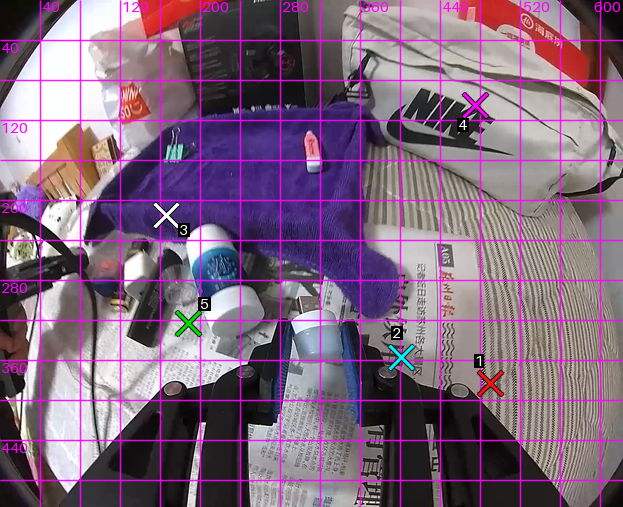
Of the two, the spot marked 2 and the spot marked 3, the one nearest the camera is the spot marked 2.
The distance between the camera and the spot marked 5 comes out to fifteen centimetres.
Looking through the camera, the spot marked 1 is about eleven centimetres away.
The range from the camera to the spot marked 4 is fifteen centimetres.
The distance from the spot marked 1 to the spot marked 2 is seven centimetres.
